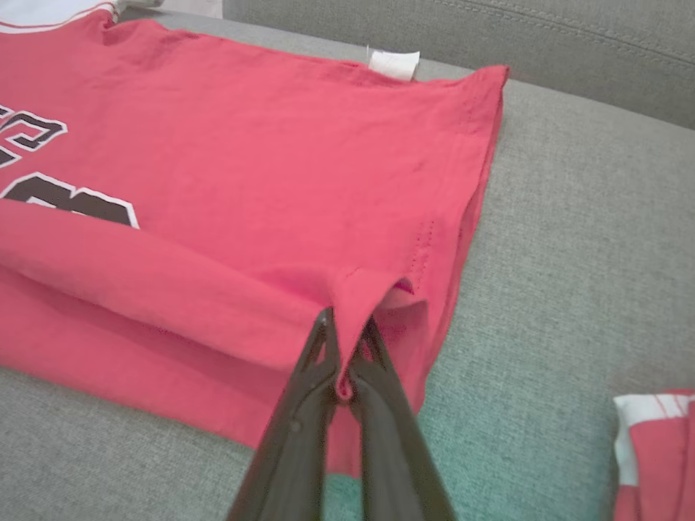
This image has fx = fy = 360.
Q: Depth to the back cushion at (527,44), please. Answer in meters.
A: 0.306 m
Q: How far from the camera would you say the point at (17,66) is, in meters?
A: 0.225 m
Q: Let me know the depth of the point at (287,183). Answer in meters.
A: 0.175 m
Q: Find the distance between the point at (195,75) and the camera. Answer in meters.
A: 0.218 m
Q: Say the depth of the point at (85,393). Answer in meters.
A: 0.135 m
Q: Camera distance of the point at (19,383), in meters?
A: 0.138 m
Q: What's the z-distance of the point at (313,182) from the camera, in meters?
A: 0.176 m
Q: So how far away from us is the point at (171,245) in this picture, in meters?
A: 0.140 m
